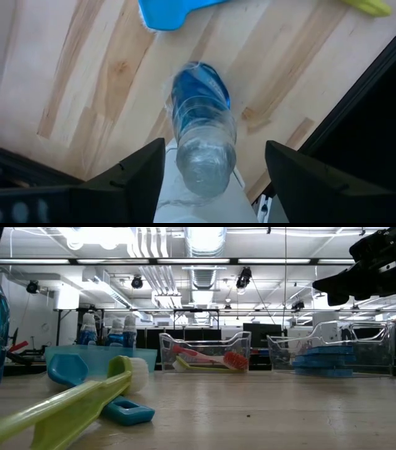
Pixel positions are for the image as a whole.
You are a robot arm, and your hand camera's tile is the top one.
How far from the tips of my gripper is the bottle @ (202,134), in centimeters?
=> 1.6 centimeters
